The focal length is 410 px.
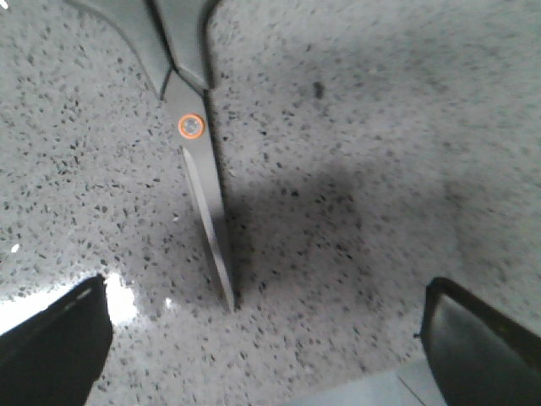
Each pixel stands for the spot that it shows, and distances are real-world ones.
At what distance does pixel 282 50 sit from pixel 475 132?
0.327 feet

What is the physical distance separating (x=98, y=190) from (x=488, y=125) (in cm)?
18.3

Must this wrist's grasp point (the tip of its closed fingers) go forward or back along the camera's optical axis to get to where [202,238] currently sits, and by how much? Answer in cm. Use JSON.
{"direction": "forward", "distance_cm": 6.3}

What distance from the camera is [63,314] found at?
9.2 centimetres

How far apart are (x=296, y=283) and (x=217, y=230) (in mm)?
44

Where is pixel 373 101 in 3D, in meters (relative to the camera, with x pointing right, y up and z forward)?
(0.046, 0.043, 0.194)

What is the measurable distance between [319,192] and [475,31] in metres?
0.109

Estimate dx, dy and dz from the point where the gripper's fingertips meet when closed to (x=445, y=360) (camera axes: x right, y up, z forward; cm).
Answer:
(4.3, -1.0, -1.1)

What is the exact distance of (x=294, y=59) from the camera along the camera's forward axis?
0.190 meters

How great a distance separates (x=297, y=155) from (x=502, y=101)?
0.340 feet

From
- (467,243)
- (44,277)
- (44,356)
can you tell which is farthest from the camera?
(467,243)

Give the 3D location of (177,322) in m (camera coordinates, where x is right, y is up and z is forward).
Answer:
(-0.042, -0.057, 0.183)

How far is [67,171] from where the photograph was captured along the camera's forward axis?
0.179 m

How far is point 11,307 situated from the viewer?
175 millimetres

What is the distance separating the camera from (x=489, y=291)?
19.8 centimetres

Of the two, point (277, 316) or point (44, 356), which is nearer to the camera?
point (44, 356)

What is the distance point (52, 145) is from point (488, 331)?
174 millimetres

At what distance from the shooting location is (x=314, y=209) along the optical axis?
19.0 centimetres

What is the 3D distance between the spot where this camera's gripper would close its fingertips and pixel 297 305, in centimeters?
7.5

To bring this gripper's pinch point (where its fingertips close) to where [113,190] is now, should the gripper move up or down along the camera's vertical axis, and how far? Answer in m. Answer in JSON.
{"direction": "up", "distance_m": 0.033}

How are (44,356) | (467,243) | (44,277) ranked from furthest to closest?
(467,243), (44,277), (44,356)

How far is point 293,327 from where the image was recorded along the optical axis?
7.41 inches

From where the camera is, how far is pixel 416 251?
195 millimetres

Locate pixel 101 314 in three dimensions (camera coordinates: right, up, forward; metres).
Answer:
(-0.045, -0.031, 0.109)

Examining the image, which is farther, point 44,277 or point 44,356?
point 44,277

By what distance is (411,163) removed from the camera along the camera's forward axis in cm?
19.5

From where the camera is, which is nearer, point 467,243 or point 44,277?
point 44,277
